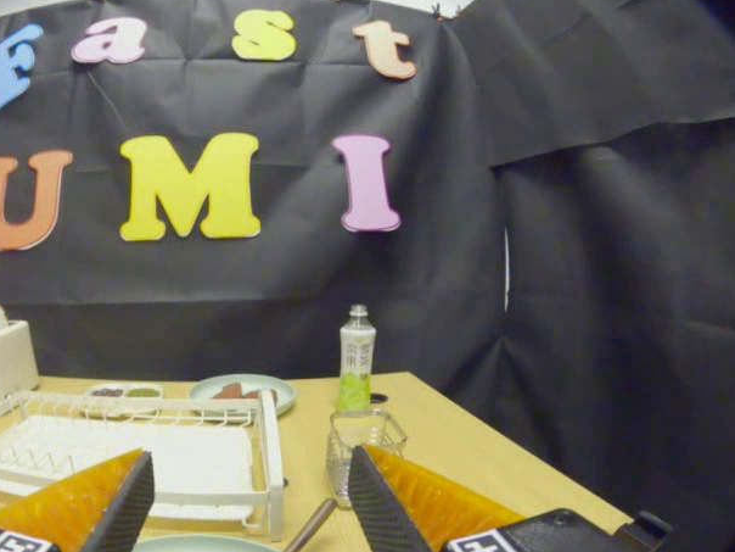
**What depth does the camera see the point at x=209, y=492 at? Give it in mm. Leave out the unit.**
275

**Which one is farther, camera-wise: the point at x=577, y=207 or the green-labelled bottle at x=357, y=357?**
point at x=577, y=207

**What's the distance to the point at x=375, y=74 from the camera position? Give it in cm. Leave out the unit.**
105.1

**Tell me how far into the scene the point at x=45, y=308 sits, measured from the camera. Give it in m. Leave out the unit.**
0.705

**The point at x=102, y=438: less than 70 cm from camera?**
Yes.

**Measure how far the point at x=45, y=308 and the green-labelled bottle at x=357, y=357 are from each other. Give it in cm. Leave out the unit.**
75.3

